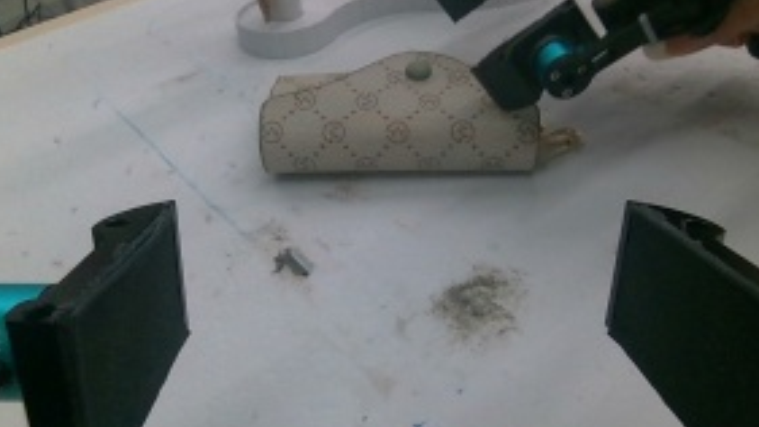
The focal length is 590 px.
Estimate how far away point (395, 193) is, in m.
0.234
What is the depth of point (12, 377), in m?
0.073
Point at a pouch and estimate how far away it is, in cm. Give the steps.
Pixel: (401, 114)
Opposite edges: (260, 114), (538, 111)
Size in the image = √((538 − 260)² + (114 − 111)²) = 278 px
Physical size ≈ 10.7 cm
Depth = focal length × physical size ÷ size in the image = 590 × 10.7 ÷ 278 = 22.7 cm
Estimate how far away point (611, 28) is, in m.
0.186
